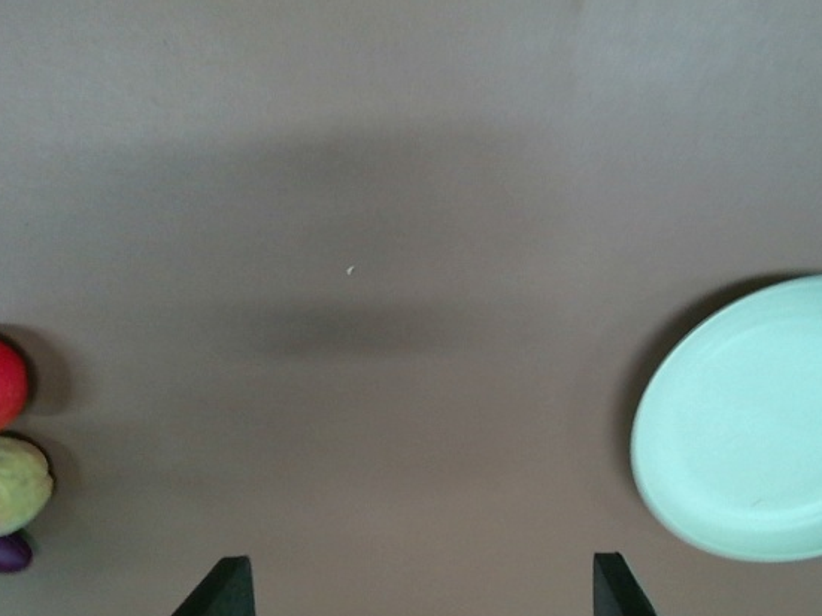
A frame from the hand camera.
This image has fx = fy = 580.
Which lateral direction decreases the gripper's distance from the green plate at (783, 433)?
1: left
2: right

2

In the picture, would the red fruit at (2, 366) be moved right or left to get to the green plate at (783, 433)?
1: left
2: right

2

